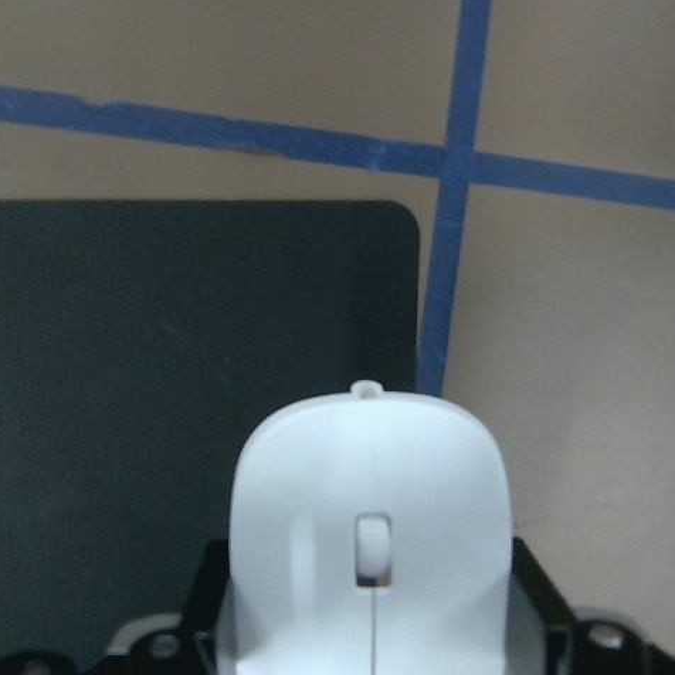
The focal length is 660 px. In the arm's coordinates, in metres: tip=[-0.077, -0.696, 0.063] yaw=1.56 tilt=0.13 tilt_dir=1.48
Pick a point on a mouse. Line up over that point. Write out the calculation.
Mouse: at (373, 529)
Where the gripper would land: (364, 576)
Error right in the picture ~ -0.004 m
Error up in the picture ~ 0.025 m
Picture right, in the arm's axes = (cos(yaw), sin(yaw)) = (cos(1.56), sin(1.56)) = (0.011, 1.000)
Picture up, in the arm's axes = (-sin(yaw), cos(yaw)) = (-1.000, 0.011)
Move = error right * picture right + error up * picture up = -0.004 * (0.011, 1.000) + 0.025 * (-1.000, 0.011) = (-0.025, -0.004) m
Target = tip + move = (-0.077, -0.696) + (-0.025, -0.004) = (-0.102, -0.700) m
Distance to move = sqrt((-0.025)**2 + (-0.004)**2) = 0.025 m
Lined up before the move (within 0.02 m)? 0.025 >= 0.02, so no
